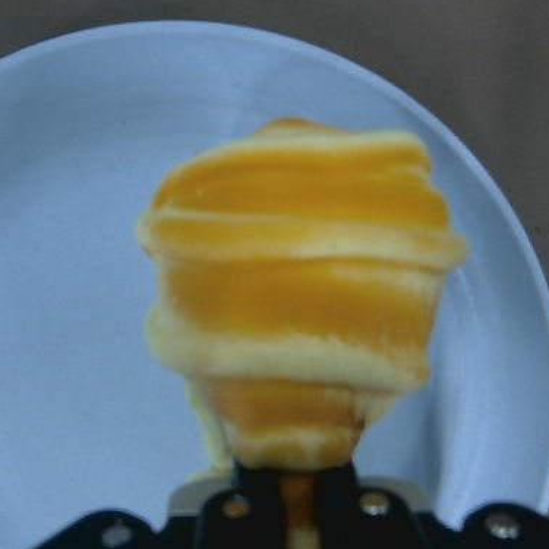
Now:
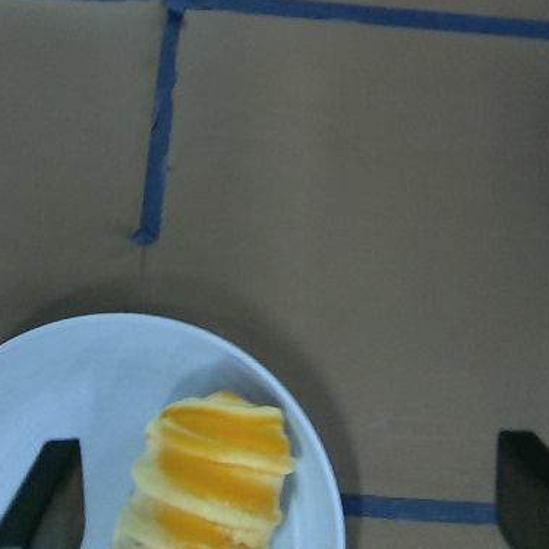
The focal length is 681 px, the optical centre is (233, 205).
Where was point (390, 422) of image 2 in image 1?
out of view
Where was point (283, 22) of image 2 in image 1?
out of view
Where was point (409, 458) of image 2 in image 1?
out of view
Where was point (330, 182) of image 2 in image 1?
out of view
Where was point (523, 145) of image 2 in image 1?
out of view
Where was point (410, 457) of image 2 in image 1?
out of view
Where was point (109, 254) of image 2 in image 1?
out of view
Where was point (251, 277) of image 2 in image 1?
out of view
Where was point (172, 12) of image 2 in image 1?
out of view
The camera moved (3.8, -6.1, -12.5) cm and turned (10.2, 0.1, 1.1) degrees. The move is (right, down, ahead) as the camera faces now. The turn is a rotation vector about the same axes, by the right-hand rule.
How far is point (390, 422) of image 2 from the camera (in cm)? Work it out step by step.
Match in image 1: out of view, so can't triangulate
Estimated depth ≈ 32.1 cm
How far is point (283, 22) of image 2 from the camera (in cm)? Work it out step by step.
Match in image 1: out of view, so can't triangulate
Estimated depth ≈ 34.0 cm
